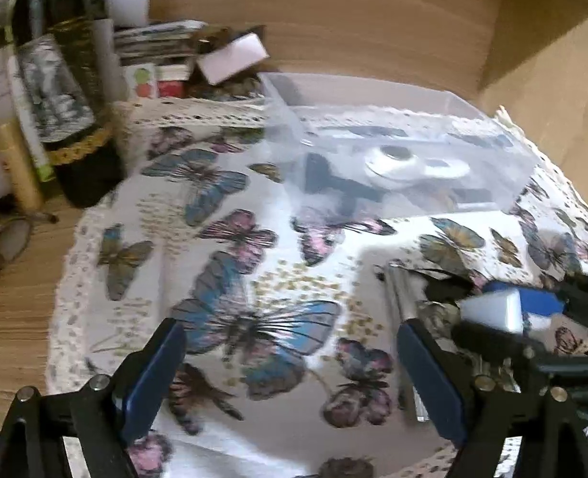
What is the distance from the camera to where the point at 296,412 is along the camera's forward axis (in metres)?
0.124

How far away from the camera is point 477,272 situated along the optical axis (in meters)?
0.201

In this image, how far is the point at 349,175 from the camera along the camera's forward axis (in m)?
0.186

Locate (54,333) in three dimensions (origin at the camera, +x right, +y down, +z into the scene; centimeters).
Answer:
(-15.1, 5.9, 13.2)

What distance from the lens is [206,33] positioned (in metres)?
0.283

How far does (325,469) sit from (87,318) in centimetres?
15.5

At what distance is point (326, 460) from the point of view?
0.107 metres

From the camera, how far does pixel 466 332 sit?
0.131 m

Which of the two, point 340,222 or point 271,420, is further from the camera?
point 340,222

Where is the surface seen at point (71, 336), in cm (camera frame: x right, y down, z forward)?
(-13.3, 5.8, 13.1)

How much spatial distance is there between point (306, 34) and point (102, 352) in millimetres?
414

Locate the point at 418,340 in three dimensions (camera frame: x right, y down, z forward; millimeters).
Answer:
(44, 36, 93)

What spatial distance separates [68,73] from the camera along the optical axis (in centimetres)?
13.9

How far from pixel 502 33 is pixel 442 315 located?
0.533 m

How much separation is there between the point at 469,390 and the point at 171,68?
31.5 centimetres

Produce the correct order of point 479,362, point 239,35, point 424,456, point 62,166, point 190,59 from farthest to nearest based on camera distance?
point 239,35 → point 190,59 → point 62,166 → point 479,362 → point 424,456

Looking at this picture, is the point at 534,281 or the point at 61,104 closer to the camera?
the point at 61,104

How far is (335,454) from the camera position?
0.359ft

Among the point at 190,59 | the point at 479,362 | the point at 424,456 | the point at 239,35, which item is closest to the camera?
the point at 424,456

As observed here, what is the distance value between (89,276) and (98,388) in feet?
0.434

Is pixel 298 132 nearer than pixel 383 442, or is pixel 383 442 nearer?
pixel 383 442

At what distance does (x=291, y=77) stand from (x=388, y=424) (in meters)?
0.302

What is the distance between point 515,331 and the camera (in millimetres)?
120
